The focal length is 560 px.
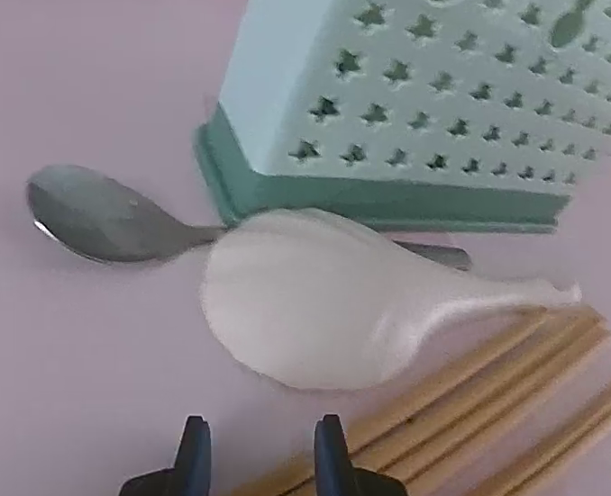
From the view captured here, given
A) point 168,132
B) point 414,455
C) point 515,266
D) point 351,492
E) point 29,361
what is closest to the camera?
point 351,492

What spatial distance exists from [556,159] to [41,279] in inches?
8.23

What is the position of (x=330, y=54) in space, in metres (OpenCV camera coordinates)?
(0.007, -0.053, 0.145)

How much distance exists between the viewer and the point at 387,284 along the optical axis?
0.176 meters

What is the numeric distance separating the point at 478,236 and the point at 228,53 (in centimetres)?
15.1

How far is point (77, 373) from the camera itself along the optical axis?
0.414ft

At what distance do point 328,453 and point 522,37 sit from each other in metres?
0.140

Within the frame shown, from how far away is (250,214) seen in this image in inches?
7.16

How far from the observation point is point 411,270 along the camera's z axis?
0.184 meters

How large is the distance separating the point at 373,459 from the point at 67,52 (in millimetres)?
208

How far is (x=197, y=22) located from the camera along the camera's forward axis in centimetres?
28.4

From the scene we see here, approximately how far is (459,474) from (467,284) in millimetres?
74

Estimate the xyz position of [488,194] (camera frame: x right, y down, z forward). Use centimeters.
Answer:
(7.8, -2.3, 22.7)

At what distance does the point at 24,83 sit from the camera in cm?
19.7

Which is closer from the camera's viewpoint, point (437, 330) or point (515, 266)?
point (437, 330)

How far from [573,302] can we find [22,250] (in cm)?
22.2

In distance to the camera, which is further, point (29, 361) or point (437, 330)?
point (437, 330)

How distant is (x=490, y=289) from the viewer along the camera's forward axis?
20.6 cm

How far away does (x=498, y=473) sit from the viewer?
0.153 m

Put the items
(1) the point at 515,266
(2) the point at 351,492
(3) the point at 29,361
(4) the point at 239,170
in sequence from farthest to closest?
(1) the point at 515,266 → (4) the point at 239,170 → (3) the point at 29,361 → (2) the point at 351,492

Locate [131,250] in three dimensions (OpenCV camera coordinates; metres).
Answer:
(-0.049, 0.000, 0.151)

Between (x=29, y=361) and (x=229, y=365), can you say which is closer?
(x=29, y=361)

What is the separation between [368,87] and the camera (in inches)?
6.25
